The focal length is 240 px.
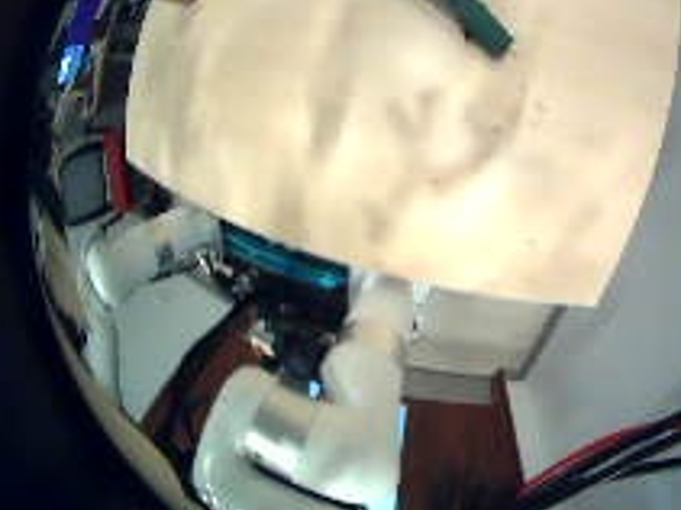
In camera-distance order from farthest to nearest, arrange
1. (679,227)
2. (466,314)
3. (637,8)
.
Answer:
(466,314), (679,227), (637,8)

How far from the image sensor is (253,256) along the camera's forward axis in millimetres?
560

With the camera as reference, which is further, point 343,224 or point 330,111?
point 343,224

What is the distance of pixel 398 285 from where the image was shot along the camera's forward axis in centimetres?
38.5

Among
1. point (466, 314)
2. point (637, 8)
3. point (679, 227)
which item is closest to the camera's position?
point (637, 8)

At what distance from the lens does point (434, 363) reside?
1.55 meters

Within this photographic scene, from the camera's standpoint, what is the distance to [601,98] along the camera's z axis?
12.4cm

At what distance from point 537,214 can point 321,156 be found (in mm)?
304

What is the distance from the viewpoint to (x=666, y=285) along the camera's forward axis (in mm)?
299

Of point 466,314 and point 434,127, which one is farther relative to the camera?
point 466,314

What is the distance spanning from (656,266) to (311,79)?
1082mm

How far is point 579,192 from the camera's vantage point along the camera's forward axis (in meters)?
0.20

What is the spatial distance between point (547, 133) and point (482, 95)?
0.316 ft

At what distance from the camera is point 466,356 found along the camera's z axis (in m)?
1.43

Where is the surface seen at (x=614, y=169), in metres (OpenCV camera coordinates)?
(0.337, -0.088, 0.156)

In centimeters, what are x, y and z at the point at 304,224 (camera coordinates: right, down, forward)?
(-5.4, -4.4, 39.1)

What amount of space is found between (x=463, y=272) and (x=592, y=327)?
0.98m

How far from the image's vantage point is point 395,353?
286mm

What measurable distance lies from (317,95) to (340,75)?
4.0cm

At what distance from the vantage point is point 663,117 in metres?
0.08

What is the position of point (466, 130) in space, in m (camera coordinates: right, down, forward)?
(0.137, -0.142, 0.229)

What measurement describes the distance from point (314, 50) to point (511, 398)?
6.064 ft

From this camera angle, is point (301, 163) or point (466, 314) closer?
point (301, 163)
